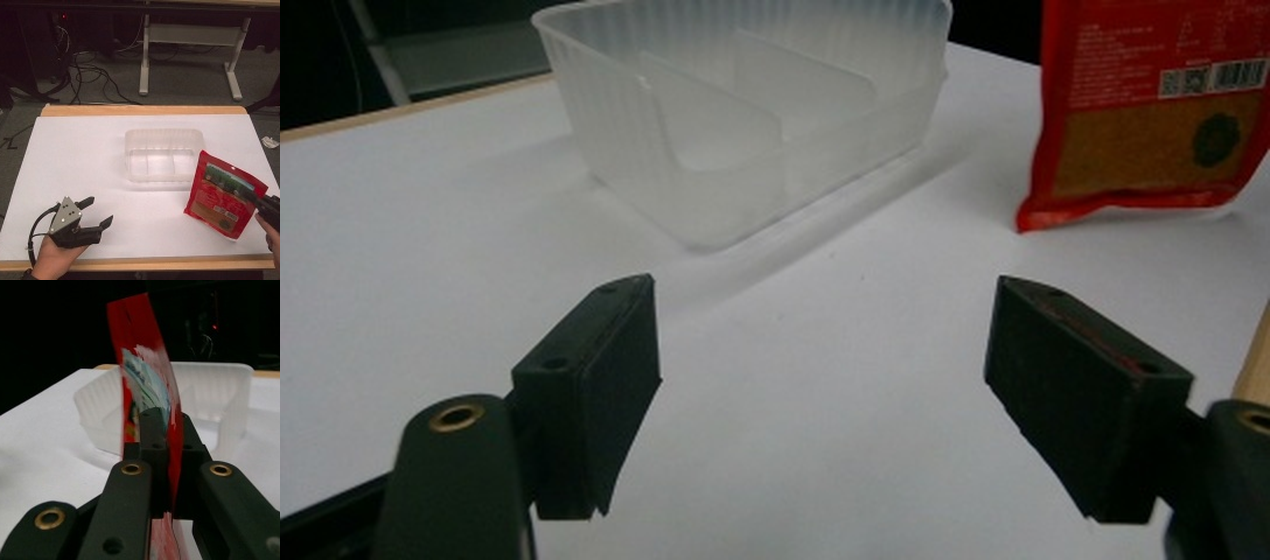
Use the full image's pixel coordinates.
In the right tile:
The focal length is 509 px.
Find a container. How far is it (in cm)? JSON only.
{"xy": [748, 129], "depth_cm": 27.3}
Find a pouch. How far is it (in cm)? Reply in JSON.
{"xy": [1150, 115], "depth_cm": 27.6}
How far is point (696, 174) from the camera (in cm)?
22.9
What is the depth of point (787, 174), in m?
0.27
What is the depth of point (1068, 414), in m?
0.08
